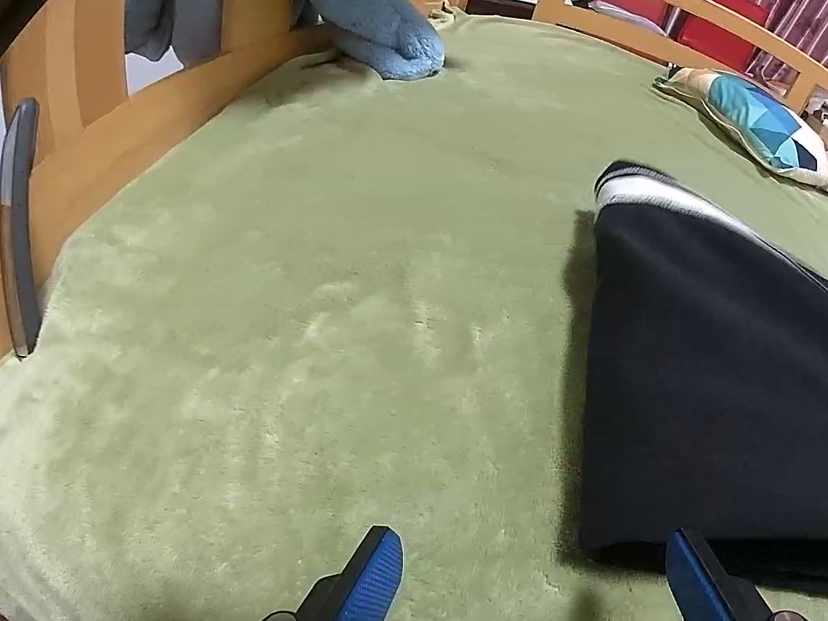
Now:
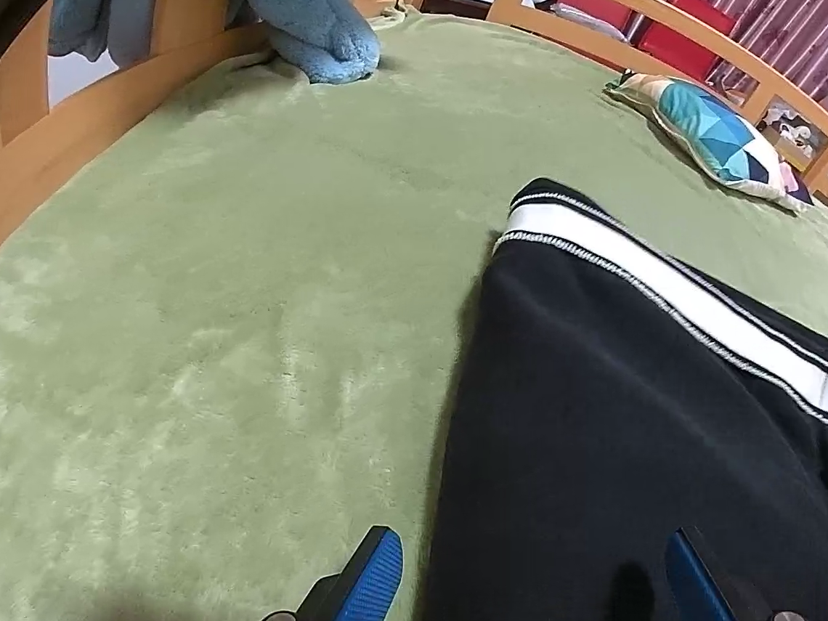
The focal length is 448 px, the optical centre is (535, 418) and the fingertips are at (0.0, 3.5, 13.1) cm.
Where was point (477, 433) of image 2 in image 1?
[616, 369]
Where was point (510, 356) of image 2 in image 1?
[638, 303]
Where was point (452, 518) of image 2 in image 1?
[599, 442]
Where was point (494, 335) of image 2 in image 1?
[620, 286]
